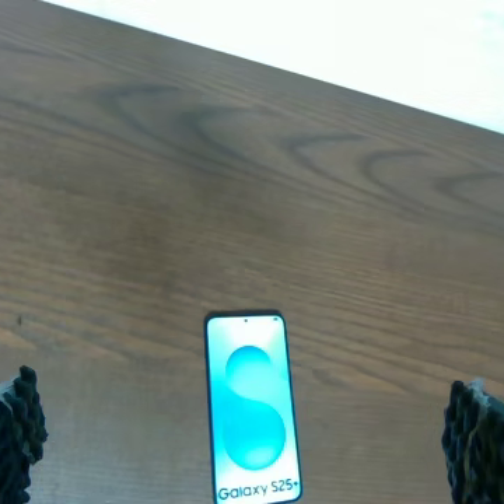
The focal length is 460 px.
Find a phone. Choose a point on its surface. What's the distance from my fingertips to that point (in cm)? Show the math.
Where the fingertips would meet: pixel (244, 413), depth: about 9.5 cm
Phone: pixel (255, 461), depth: about 37.8 cm
Forward = object depth - fingertip depth = 37.8 - 9.5 = 28.3 cm
Right of the fingertips: about 0.6 cm
Down from the fingertips: about 14.0 cm
Straight-line distance = sqrt(forward^2 + right^2 + down^2) = sqrt(28.3^2 + 0.6^2 + 14.0^2) = 31.6 cm
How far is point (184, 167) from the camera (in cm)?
45.4
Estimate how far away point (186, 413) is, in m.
0.38
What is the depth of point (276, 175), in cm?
48.2
